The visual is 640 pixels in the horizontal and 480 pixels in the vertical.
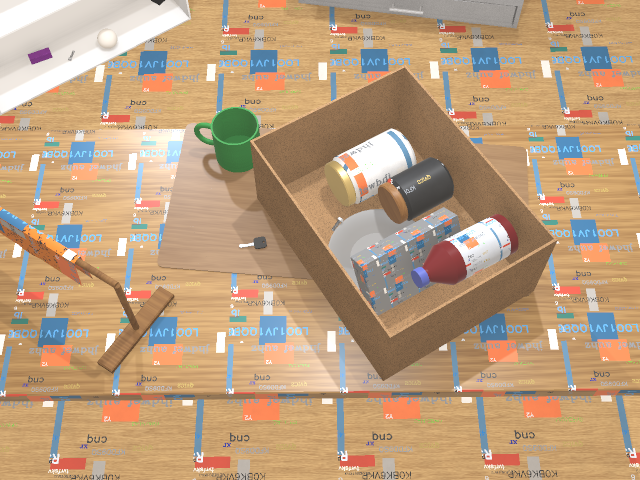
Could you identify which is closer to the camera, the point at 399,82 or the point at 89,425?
the point at 399,82

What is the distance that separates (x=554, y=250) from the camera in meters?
1.46

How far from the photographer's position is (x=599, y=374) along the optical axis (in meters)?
1.35

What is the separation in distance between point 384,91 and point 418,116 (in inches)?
2.95

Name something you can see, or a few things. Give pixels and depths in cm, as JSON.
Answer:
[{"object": "jar", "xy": [368, 166], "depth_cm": 144.3}]

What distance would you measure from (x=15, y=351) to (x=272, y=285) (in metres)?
0.42

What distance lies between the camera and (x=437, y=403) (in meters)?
2.31

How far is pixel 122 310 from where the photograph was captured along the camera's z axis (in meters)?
1.41

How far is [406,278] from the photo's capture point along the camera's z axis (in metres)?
1.35

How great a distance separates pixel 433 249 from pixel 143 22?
2.02 metres

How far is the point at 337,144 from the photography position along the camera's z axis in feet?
4.98

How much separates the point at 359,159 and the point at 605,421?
1.25 meters

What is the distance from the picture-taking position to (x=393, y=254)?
1321 mm

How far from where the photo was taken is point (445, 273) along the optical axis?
4.277 feet

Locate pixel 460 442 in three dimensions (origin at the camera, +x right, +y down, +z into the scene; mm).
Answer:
(370, 533, 2262)

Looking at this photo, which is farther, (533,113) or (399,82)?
(533,113)

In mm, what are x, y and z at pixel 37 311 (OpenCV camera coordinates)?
(-464, 117, 1413)
